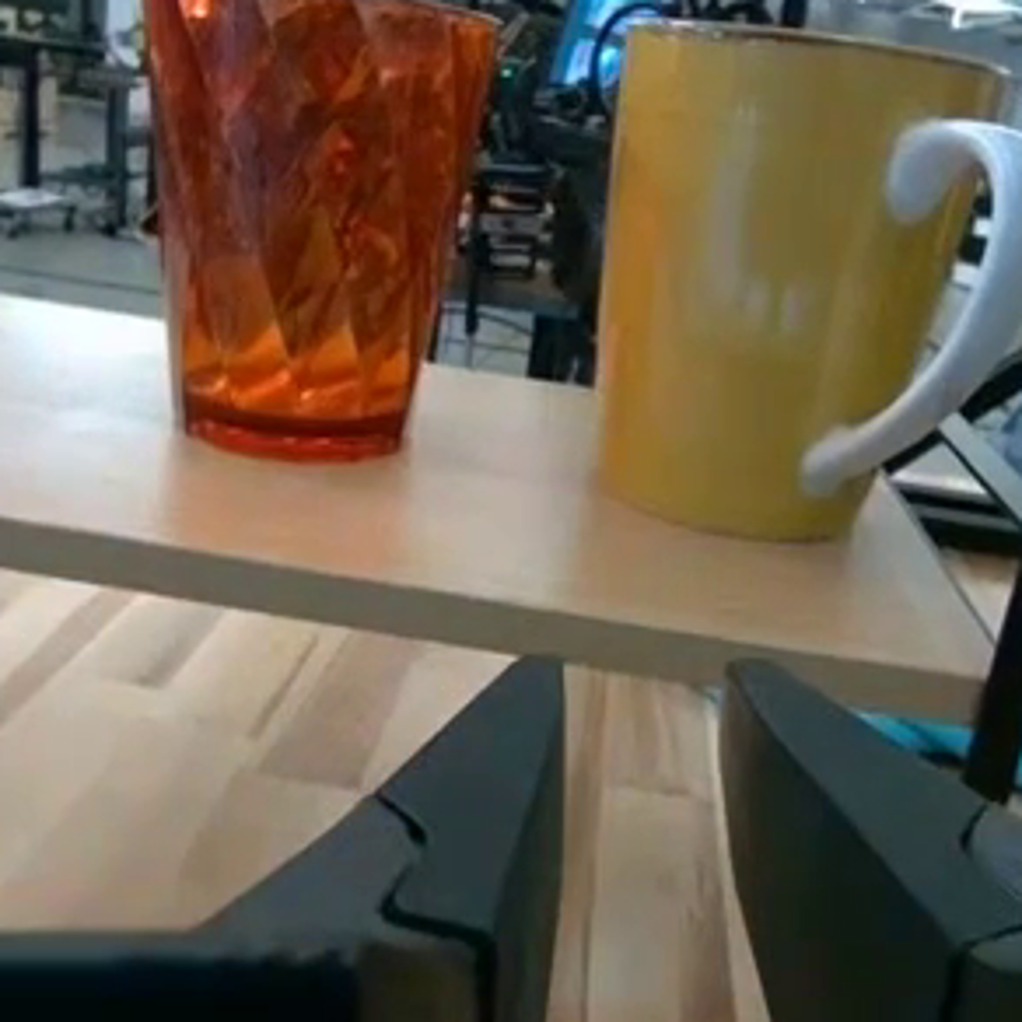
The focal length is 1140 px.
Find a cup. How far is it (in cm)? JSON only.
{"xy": [803, 152], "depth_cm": 24.8}
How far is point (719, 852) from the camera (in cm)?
40.8
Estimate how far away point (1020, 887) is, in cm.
6.4
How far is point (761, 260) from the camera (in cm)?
25.9
